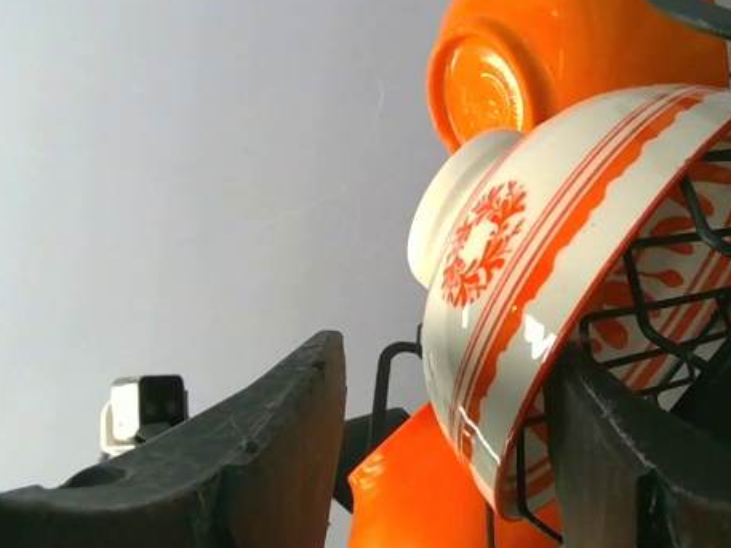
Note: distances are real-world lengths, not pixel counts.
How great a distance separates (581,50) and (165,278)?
61.8 centimetres

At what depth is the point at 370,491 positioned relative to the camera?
0.740 ft

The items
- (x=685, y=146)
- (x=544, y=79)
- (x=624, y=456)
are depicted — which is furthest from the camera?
(x=544, y=79)

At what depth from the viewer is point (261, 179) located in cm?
73.4

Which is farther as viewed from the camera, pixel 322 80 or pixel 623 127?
pixel 322 80

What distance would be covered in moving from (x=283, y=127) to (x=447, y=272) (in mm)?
616

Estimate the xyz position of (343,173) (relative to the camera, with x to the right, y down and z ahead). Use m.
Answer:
(-0.021, -0.106, 0.735)

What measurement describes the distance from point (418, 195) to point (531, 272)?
0.636m

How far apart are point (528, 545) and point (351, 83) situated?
0.607 m

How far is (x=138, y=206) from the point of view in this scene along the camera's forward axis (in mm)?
734

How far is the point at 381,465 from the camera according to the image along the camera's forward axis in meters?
0.226

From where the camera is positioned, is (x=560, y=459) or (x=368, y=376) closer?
(x=560, y=459)

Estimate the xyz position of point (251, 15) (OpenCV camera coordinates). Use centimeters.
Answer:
(-11.0, -25.8, 70.5)

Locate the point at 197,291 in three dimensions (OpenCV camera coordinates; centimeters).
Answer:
(-17.2, 1.8, 75.1)

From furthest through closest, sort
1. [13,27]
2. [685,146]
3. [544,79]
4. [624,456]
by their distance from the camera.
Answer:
[13,27], [544,79], [685,146], [624,456]

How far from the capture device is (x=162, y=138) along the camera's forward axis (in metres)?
0.723

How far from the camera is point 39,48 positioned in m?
0.702

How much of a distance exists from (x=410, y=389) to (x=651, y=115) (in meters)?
0.682

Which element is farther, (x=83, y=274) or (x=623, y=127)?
(x=83, y=274)

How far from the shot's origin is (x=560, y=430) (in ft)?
0.380

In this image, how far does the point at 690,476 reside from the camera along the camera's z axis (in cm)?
7.0

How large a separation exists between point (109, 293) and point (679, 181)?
0.713 m

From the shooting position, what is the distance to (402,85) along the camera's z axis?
72.2 centimetres
